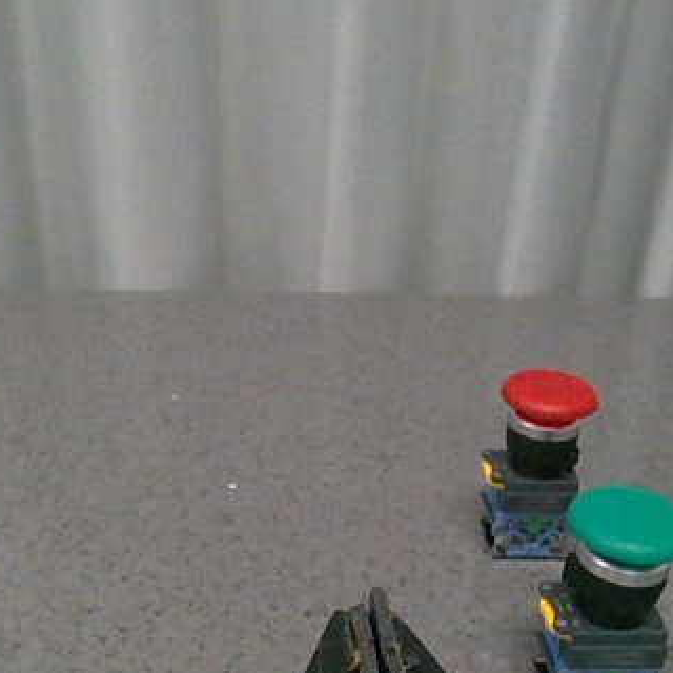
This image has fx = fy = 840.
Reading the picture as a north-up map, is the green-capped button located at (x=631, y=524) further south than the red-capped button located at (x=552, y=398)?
yes
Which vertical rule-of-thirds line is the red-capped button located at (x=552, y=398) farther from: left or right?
left
